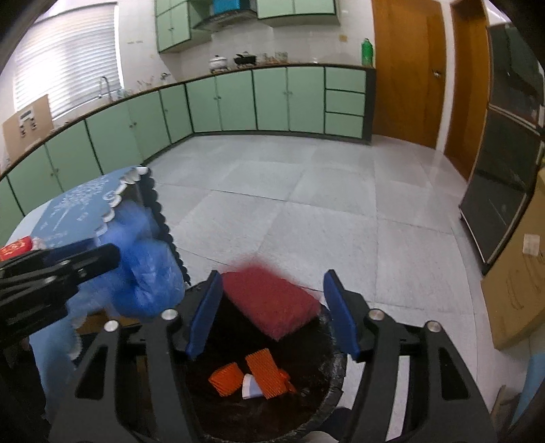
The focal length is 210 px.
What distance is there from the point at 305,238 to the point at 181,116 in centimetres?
218.6

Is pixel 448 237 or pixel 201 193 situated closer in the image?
pixel 448 237

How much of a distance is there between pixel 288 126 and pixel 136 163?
5.196 ft

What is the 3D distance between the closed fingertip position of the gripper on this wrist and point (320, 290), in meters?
0.610

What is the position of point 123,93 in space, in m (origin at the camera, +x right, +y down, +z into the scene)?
(-1.769, -1.523, 1.600)

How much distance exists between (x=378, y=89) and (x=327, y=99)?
75.0cm

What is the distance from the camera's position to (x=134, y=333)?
0.205ft

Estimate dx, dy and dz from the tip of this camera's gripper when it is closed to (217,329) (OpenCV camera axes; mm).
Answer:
(-129, 206, 290)

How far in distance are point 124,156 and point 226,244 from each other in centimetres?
155.2

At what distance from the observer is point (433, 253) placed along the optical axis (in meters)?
0.740

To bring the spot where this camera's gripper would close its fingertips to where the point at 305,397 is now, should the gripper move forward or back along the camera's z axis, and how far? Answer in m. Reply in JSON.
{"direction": "forward", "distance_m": 0.142}

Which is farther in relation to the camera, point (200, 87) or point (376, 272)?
point (200, 87)

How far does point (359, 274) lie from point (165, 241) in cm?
67.7

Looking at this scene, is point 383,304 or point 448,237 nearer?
point 383,304

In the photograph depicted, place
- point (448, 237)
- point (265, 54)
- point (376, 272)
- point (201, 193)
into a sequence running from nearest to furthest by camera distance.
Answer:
point (376, 272)
point (448, 237)
point (201, 193)
point (265, 54)

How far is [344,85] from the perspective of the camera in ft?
4.839

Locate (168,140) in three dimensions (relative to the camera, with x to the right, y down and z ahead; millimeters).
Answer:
(-1198, -940, 2030)

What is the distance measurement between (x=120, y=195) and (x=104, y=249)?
0.248m

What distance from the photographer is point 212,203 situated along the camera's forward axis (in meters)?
1.144

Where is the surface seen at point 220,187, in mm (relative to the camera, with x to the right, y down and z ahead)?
(-335, -226, 1279)

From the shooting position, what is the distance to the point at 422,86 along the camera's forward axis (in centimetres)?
147.2

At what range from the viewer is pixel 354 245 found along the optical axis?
82.9cm

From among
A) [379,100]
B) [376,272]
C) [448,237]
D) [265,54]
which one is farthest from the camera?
[379,100]

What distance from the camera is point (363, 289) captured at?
2.182ft

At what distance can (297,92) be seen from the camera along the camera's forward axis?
1677 millimetres

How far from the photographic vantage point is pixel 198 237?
0.938 metres

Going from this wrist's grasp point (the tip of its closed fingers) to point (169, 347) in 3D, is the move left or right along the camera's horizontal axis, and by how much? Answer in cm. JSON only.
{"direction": "left", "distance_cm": 3.6}
